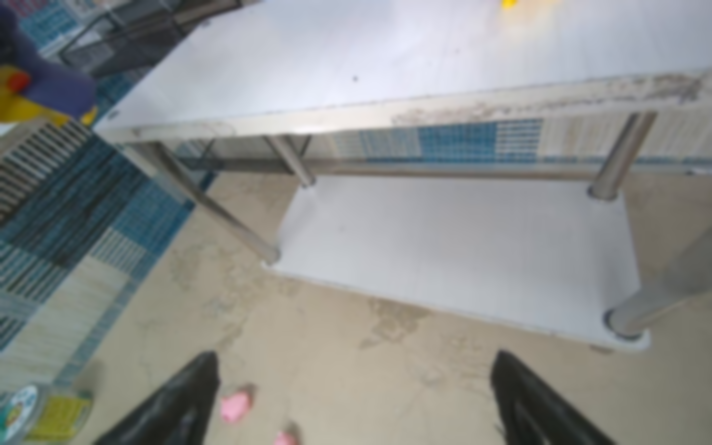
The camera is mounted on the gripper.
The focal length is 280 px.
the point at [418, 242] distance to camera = 16.3 inches
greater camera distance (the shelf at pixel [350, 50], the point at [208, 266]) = the point at [208, 266]
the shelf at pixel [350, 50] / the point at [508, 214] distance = 12.4 inches
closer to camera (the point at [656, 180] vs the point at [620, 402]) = the point at [620, 402]
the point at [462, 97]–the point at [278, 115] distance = 4.2 inches
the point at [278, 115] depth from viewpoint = 6.7 inches
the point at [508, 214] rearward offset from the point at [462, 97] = 10.5 inches
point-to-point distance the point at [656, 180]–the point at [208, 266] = 31.9 inches
